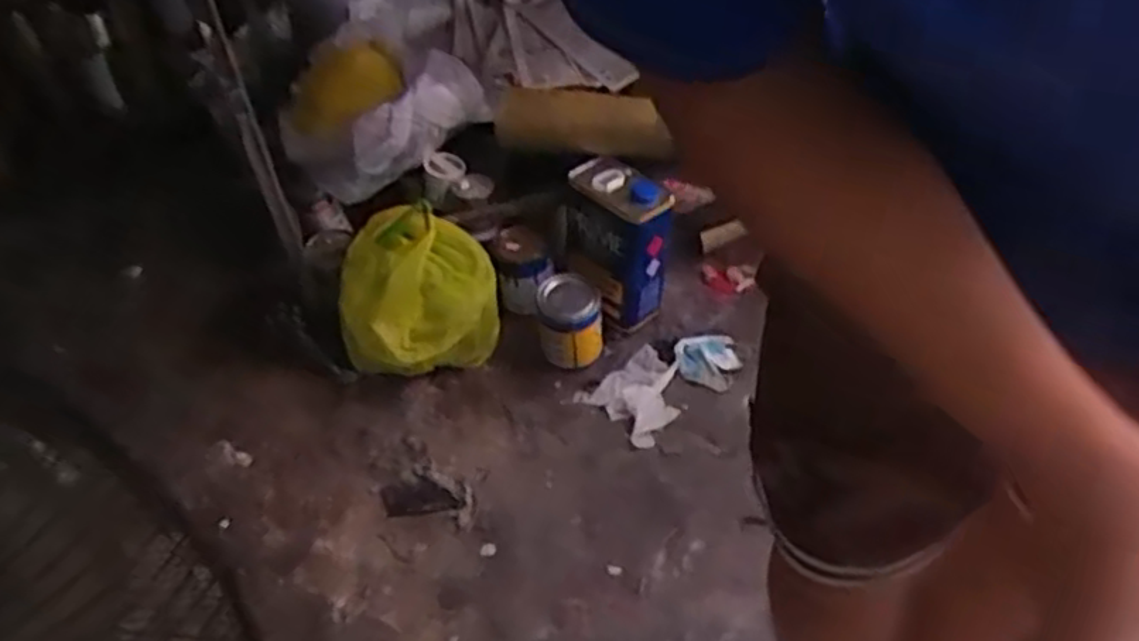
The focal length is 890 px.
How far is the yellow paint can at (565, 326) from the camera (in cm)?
147.6
